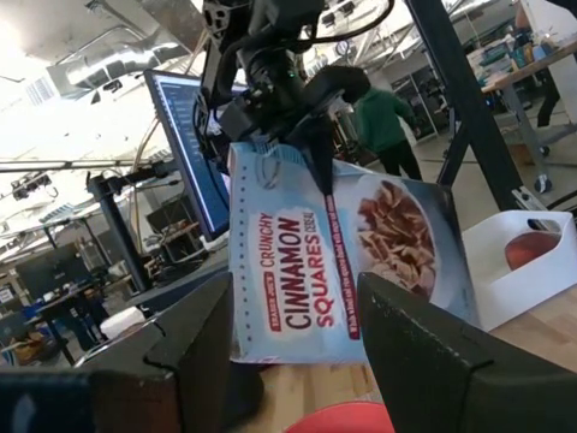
[INFO] Euclidean distance the surface at (542, 33) to the surface at (93, 238): 4.91 m.
[INFO] measured depth of the surface at (400, 409): 0.08 m.
[INFO] the surface at (65, 61) distance from viewpoint: 3.27 m.
[INFO] the surface at (542, 33) range from camera: 3.34 m.
[INFO] more distant: the surface at (93, 238) or the surface at (247, 277): The surface at (93, 238).
[INFO] viewer distance to the surface at (132, 130): 4.58 m.
